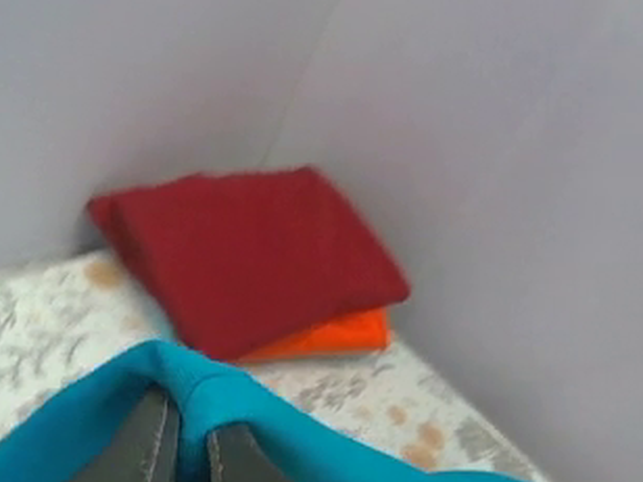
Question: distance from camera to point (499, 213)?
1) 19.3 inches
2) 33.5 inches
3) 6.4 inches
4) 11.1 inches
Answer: 2)

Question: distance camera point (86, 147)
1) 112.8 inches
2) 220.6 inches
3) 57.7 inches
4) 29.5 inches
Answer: 4)

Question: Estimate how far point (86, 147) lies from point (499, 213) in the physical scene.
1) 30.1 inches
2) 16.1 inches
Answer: 2)

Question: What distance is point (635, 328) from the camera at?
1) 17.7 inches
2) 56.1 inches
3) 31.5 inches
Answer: 3)

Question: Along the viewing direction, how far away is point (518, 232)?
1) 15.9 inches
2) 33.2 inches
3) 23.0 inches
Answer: 2)

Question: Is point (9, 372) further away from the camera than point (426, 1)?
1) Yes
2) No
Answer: 2)

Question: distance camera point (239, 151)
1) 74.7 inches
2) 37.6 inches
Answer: 2)

